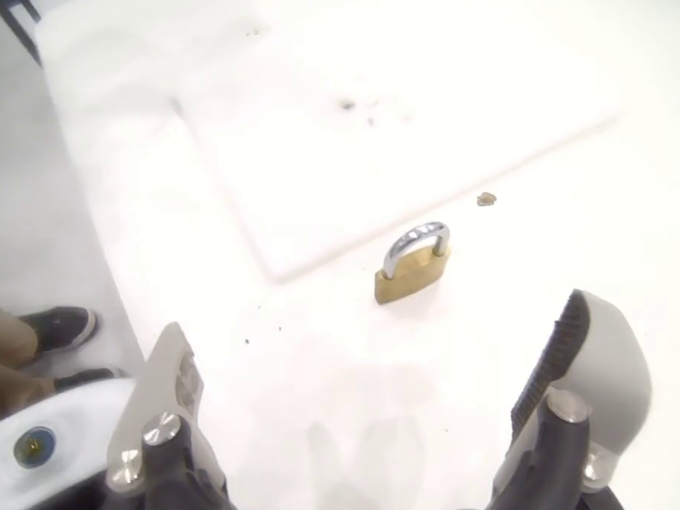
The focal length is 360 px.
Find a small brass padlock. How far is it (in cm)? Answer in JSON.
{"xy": [413, 271], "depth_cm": 20.8}
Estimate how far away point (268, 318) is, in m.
0.22
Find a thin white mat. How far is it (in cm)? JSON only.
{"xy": [385, 89], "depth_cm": 28.4}
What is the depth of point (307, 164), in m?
0.26
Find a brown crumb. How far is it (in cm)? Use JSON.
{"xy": [485, 199], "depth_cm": 25.0}
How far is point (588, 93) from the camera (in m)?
0.29
